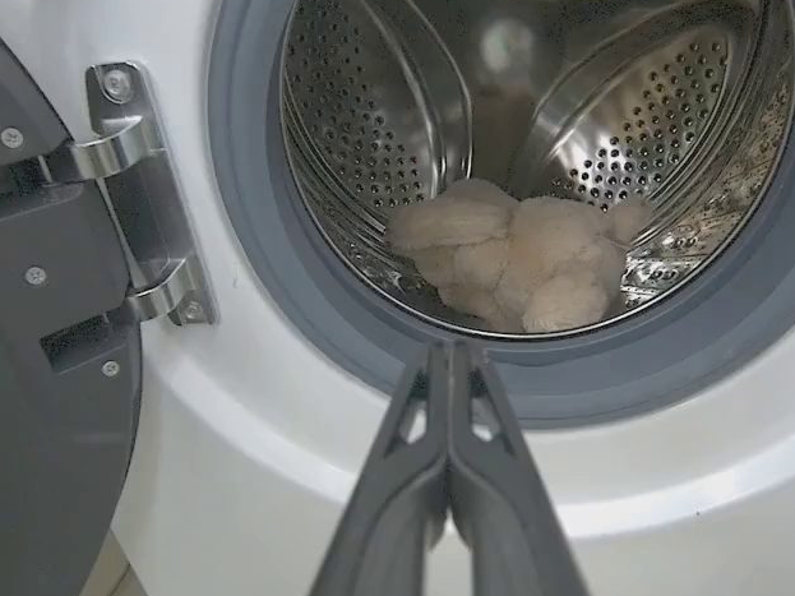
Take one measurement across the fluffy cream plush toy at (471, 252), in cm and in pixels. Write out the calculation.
True size ≈ 20.6 cm
Edges: (389, 243), (623, 271)
Apparent size = √((623 - 389)² + (271 - 243)²) = 236 px
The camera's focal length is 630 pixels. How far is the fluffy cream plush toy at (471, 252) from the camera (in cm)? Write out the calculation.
Distance = focal length · true size / apparent size = 630 · 20.6 / 236 = 55.0 cm
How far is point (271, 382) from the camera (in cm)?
38.6
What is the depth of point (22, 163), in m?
0.261
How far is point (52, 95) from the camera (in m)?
0.281
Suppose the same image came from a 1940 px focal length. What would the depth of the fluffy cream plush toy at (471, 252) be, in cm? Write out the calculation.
Distance = focal length · true size / apparent size = 1940 · 20.6 / 236 = 169.3 cm
